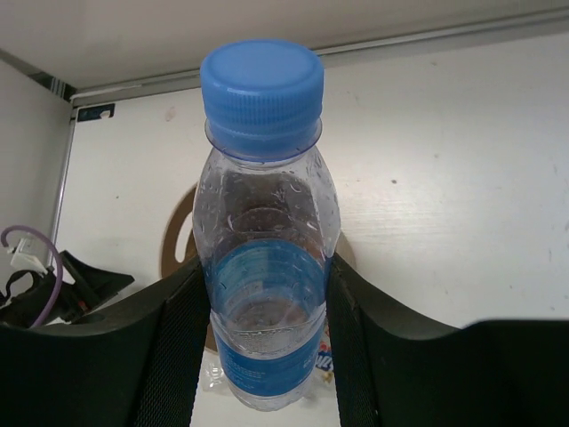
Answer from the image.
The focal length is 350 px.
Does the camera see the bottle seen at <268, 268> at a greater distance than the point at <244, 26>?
no
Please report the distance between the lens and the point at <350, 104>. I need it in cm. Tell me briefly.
Measured from the camera, the point at <350, 104> is 59.9 centimeters away.
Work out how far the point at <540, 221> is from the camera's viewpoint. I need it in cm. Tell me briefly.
Along the camera's viewing axis, the point at <540, 221> is 47.6 centimeters out.
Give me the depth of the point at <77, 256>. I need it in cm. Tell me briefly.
The estimated depth of the point at <77, 256> from the camera is 72.8 centimeters.
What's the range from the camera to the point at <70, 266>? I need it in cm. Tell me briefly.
The depth of the point at <70, 266> is 53.1 centimeters.
